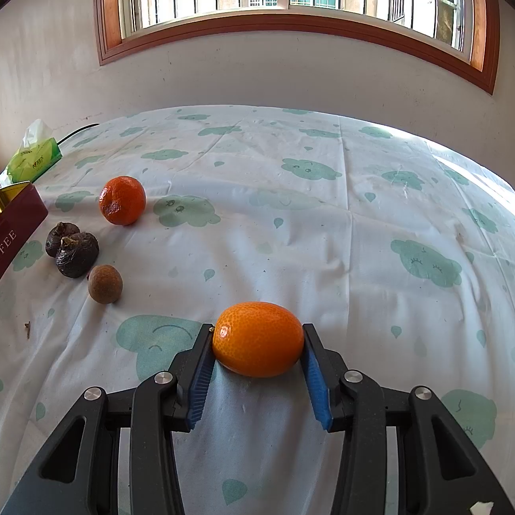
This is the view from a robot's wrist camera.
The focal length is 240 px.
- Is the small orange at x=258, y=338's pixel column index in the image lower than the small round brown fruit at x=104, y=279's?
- No.
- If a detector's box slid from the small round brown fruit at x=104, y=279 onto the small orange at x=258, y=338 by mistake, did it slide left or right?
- Right.
